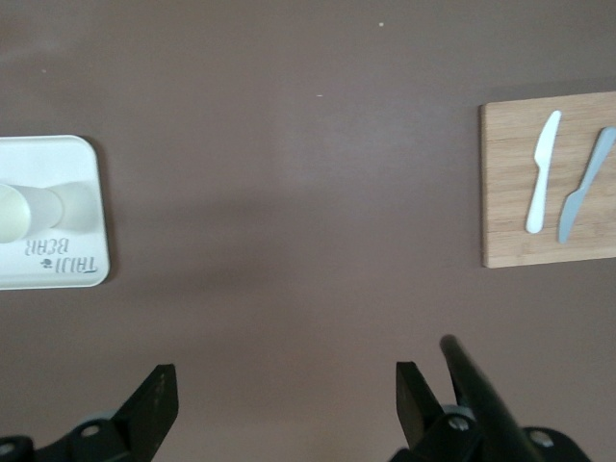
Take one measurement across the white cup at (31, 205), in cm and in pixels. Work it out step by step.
Physical size ≈ 6.9 cm
Opposite edges: (31, 187), (31, 235)
Apparent size = 235 - 187 = 48 px
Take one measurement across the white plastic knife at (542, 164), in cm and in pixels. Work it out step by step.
Physical size ≈ 16.8 cm
Opposite edges: (531, 233), (551, 114)
Apparent size = √((551 - 531)² + (233 - 114)²) = 121 px
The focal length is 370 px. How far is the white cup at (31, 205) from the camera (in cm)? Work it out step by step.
Distance = focal length · physical size / apparent size = 370 · 6.9 / 48 = 53.2 cm
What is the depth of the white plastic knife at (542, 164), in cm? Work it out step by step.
Distance = focal length · physical size / apparent size = 370 · 16.8 / 121 = 51.4 cm
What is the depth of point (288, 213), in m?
0.548
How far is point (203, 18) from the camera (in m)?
0.504
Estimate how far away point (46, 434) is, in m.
0.600
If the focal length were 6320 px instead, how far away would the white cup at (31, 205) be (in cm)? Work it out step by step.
Distance = focal length · physical size / apparent size = 6320 · 6.9 / 48 = 908.5 cm
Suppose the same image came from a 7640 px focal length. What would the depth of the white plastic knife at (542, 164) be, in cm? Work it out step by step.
Distance = focal length · physical size / apparent size = 7640 · 16.8 / 121 = 1060.8 cm
